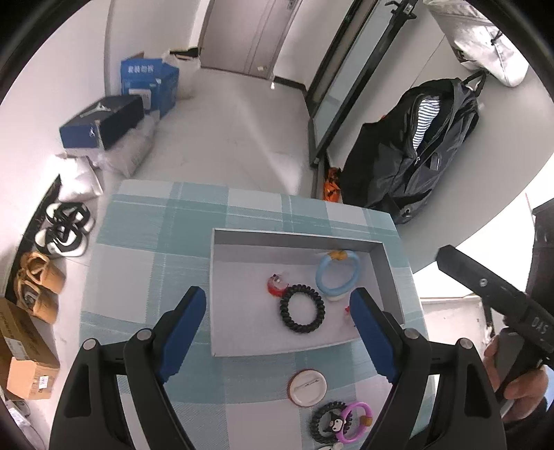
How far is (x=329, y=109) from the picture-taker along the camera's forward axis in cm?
106.2

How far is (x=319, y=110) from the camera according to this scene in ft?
4.063

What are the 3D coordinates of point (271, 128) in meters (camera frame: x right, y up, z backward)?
(-0.032, 0.672, -1.218)

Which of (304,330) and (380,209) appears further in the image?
(380,209)

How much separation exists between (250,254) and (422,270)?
0.476m

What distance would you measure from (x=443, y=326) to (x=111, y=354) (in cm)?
137.0

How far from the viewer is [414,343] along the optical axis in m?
0.062

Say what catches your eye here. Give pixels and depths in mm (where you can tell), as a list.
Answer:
- blue ring (338,277)
- tray (298,239): 192 mm
- coiled black hair tie (302,308)
- woven checked cloth (145,242): 196 mm

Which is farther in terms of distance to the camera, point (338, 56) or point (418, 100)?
point (338, 56)

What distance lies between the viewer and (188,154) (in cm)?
87.9

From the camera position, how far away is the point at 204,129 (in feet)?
3.345

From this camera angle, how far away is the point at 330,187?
87.0cm

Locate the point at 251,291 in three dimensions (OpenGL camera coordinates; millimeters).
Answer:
(-25, -56, -207)

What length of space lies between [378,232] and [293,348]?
0.234 meters

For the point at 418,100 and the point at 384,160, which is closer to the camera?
the point at 418,100

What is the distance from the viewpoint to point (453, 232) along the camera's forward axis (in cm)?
35.9

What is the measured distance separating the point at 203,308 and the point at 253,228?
15.4cm

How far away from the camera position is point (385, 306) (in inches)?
7.96
